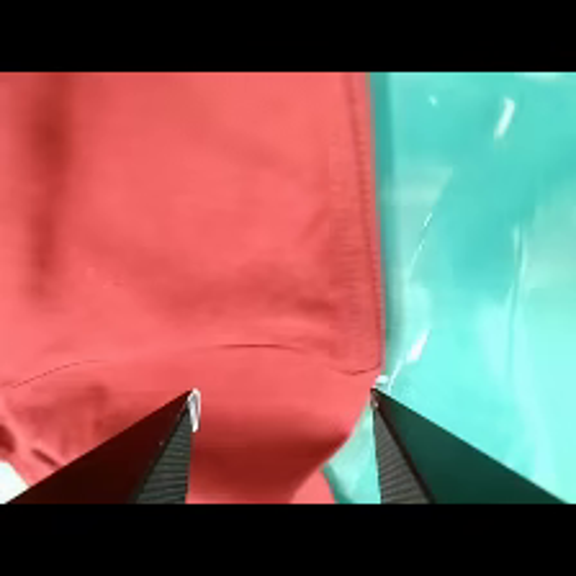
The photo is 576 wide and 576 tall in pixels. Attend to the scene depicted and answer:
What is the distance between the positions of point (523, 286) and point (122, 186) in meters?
0.155

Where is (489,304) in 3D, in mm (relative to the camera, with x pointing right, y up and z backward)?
(89, 6, -220)

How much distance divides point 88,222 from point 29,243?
0.034m

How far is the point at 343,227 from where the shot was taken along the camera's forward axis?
0.216 metres

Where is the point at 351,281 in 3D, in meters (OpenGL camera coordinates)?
(0.039, 0.015, -0.229)

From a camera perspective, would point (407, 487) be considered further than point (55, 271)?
No

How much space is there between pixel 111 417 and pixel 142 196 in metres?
0.142

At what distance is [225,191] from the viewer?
0.220m

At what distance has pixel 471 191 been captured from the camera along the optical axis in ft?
0.643

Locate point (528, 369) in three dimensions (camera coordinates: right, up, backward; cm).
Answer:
(11.0, -1.9, -23.3)

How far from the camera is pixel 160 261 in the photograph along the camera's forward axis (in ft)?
0.819

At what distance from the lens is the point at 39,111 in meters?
0.220

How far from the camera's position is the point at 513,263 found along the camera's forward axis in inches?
8.16

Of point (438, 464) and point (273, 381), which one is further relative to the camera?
point (273, 381)

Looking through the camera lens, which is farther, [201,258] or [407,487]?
[201,258]

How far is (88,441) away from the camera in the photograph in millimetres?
336

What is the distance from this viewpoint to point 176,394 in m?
0.299

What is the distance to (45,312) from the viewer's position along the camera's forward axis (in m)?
0.289

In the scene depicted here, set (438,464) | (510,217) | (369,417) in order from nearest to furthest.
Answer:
(438,464) → (510,217) → (369,417)

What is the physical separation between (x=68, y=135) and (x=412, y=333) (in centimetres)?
15.4

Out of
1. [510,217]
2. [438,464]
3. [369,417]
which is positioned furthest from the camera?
[369,417]

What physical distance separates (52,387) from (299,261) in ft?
0.556

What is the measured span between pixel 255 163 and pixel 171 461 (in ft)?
0.376
